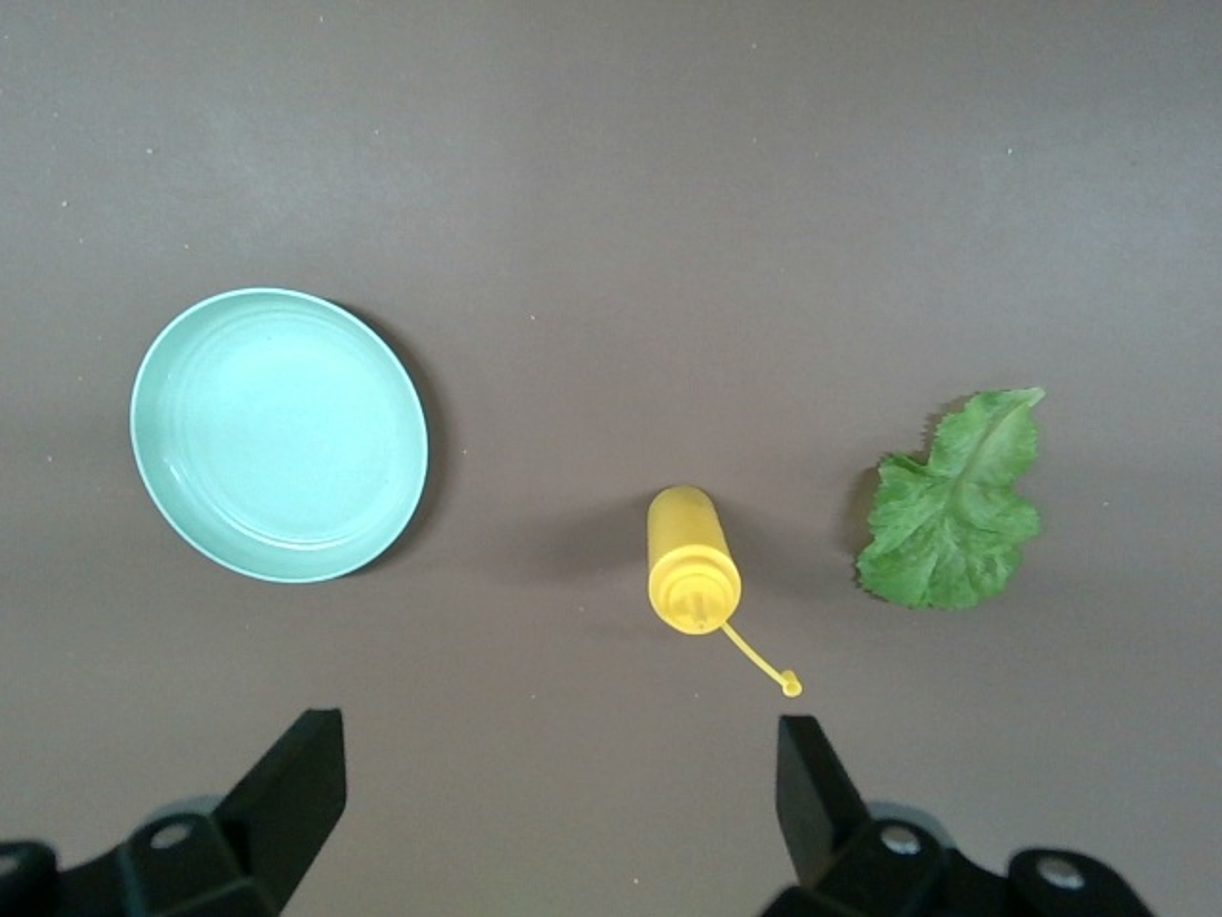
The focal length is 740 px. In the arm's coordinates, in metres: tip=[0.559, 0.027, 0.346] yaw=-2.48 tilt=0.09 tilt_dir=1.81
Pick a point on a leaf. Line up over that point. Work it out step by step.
Leaf: at (951, 524)
Spot straight below the gripper: (612, 450)
Error right in the picture ≈ 0.231 m
Error up in the picture ≈ -0.053 m
Picture right, in the arm's axes = (cos(yaw), sin(yaw)) = (cos(-2.48), sin(-2.48)) = (-0.789, -0.614)
Picture up, in the arm's axes = (-sin(yaw), cos(yaw)) = (0.614, -0.789)
Move = error right × picture right + error up × picture up = 0.231 × (-0.789, -0.614) + (-0.053) × (0.614, -0.789) = (-0.215, -0.100) m
New position = tip + move = (0.559, 0.027) + (-0.215, -0.100) = (0.344, -0.073) m
Distance to move = √((-0.215)² + (-0.100)²) = 0.237 m
Already lined up (within 0.02 m)? 0.237 ≥ 0.02, so no
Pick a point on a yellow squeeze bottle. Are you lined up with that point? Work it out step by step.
Yellow squeeze bottle: at (694, 574)
Spot straight below the gripper: (612, 450)
Error right in the picture ≈ 0.044 m
Error up in the picture ≈ -0.037 m
Picture right, in the arm's axes = (cos(yaw), sin(yaw)) = (cos(-2.48), sin(-2.48)) = (-0.789, -0.614)
Picture up, in the arm's axes = (-sin(yaw), cos(yaw)) = (0.614, -0.789)
Move = error right × picture right + error up × picture up = 0.044 × (-0.789, -0.614) + (-0.037) × (0.614, -0.789) = (-0.057, 0.002) m
New position = tip + move = (0.559, 0.027) + (-0.057, 0.002) = (0.502, 0.029) m
Distance to move = √((-0.057)² + 0.002²) = 0.057 m
Lined up (within 0.02 m)? 0.057 ≥ 0.02, so no
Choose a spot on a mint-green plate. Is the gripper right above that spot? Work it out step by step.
Mint-green plate: at (281, 438)
Spot straight below the gripper: (612, 450)
Error right in the picture ≈ -0.227 m
Error up in the picture ≈ 0.012 m
Picture right, in the arm's axes = (cos(yaw), sin(yaw)) = (cos(-2.48), sin(-2.48)) = (-0.789, -0.614)
Picture up, in the arm's axes = (-sin(yaw), cos(yaw)) = (0.614, -0.789)
Move = error right × picture right + error up × picture up = -0.227 × (-0.789, -0.614) + 0.012 × (0.614, -0.789) = (0.186, 0.130) m
New position = tip + move = (0.559, 0.027) + (0.186, 0.130) = (0.745, 0.157) m
Distance to move = √(0.186² + 0.130²) = 0.227 m
Lined up (within 0.02 m)? 0.227 ≥ 0.02, so no
